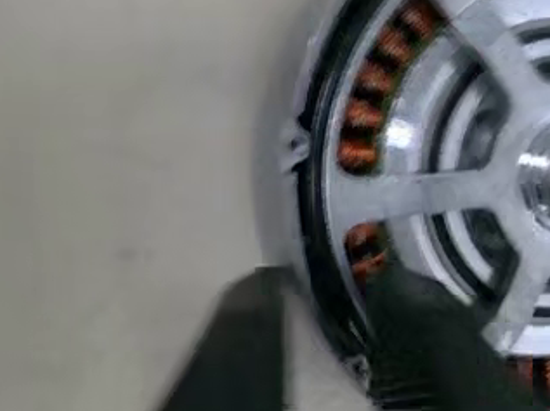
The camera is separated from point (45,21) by 114 mm.
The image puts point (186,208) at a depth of 119 mm.
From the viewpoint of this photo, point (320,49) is 113 mm away.
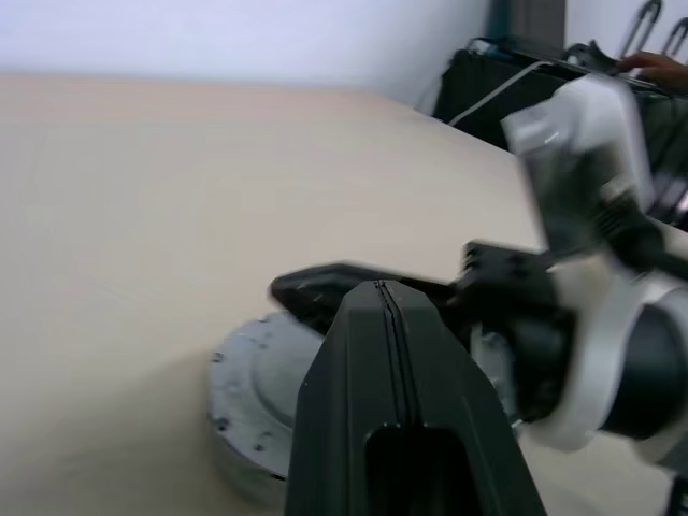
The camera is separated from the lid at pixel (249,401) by 173 mm.
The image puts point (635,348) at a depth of 122 mm.
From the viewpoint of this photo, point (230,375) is 181 mm away.
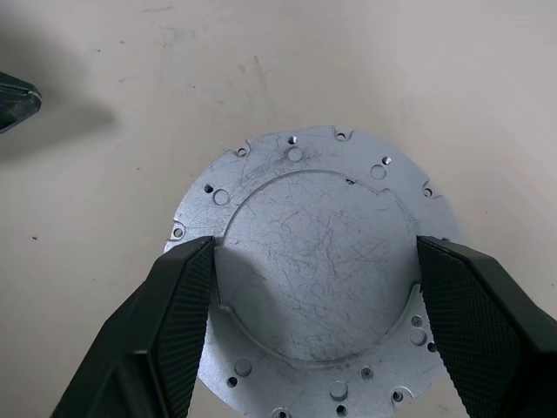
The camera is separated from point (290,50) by 156 mm.
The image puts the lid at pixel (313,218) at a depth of 97 mm.
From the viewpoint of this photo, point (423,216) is 106 mm away.
